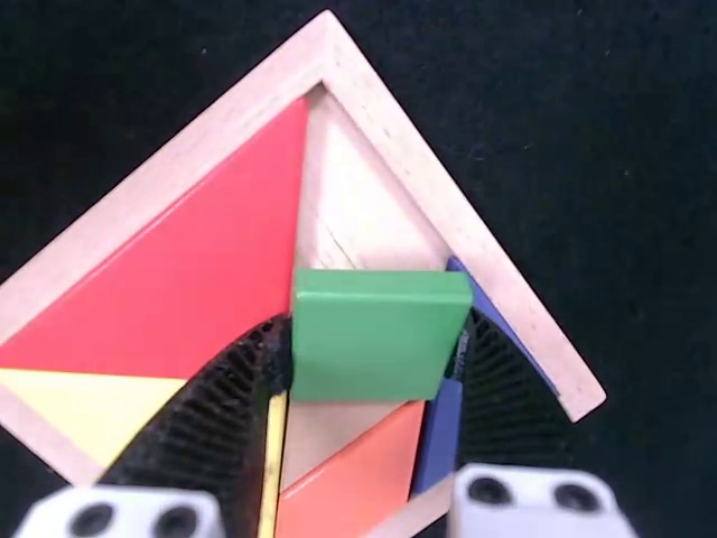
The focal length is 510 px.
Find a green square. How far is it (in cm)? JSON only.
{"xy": [374, 333], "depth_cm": 11.7}
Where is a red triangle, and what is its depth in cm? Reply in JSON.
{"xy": [203, 275], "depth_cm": 12.3}
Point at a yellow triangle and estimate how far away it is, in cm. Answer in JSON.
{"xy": [101, 411], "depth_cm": 12.9}
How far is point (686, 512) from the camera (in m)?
0.16
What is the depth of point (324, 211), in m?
0.13
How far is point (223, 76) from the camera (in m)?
0.12
